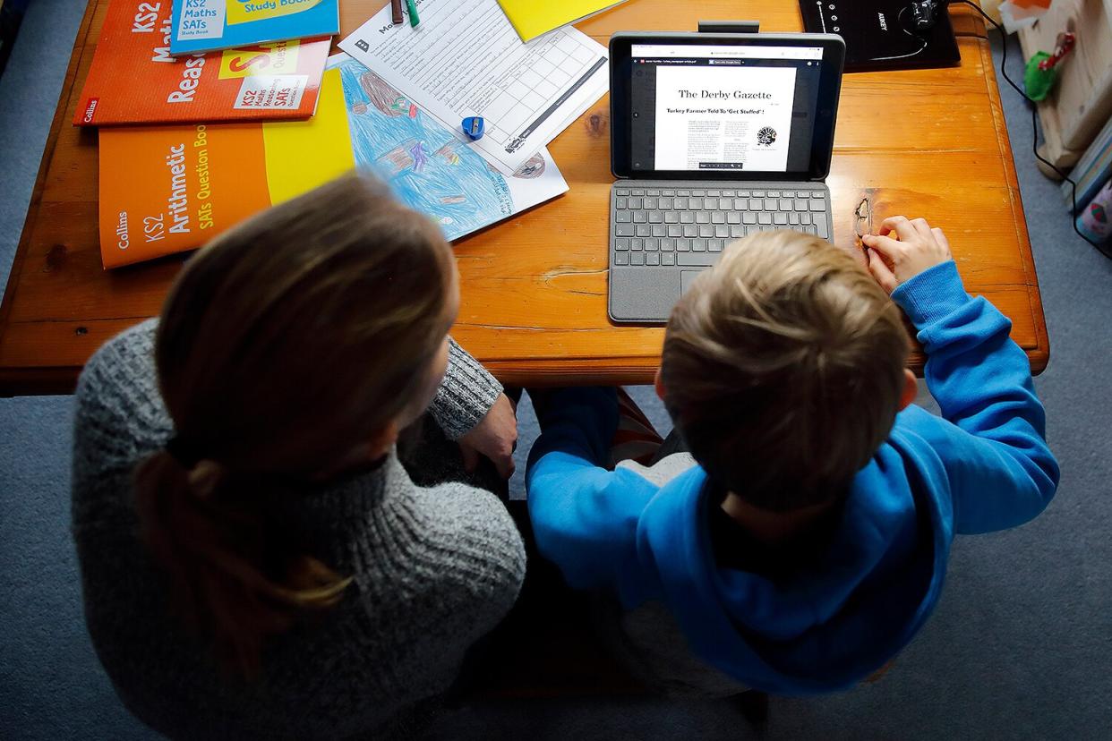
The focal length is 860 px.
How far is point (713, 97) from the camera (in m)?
0.990
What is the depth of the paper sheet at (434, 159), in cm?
106.2
